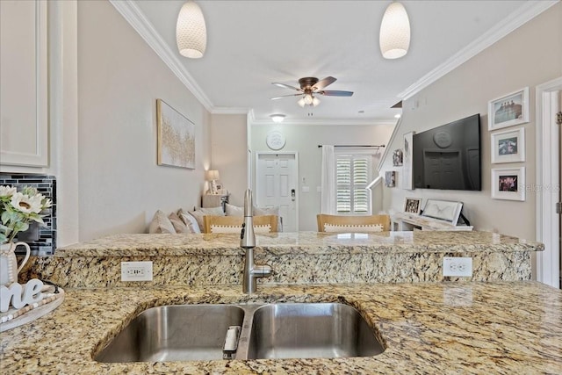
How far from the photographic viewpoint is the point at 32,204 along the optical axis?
0.99 m

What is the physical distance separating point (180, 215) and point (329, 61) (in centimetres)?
246

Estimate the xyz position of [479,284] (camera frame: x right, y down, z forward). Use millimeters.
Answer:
(744, 366, 1162)

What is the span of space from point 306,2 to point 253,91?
2375mm

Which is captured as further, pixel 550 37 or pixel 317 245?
pixel 550 37

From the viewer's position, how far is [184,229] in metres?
3.08

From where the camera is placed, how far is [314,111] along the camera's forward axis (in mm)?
6004

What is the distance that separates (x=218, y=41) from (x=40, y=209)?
2.55 meters

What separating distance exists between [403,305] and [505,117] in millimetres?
2691

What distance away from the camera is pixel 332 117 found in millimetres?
6586

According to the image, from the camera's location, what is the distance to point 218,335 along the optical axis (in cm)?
106

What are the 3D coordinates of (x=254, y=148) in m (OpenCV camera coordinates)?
(-0.60, -0.86, 6.91)

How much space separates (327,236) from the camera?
1419 mm

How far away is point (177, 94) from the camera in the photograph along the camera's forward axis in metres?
3.78

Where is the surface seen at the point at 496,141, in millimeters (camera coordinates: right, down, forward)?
(2064, -437, 2961)

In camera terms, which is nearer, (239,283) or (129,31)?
(239,283)

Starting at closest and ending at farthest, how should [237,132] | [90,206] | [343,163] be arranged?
[90,206]
[237,132]
[343,163]

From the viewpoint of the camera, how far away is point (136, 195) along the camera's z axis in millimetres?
2582

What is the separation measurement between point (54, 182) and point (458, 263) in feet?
5.37

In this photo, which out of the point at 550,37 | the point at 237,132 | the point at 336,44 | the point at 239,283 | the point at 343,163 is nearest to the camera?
the point at 239,283

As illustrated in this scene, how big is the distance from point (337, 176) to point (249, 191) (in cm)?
600

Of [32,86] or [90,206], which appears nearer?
[32,86]

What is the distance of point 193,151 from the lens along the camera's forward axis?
14.5ft
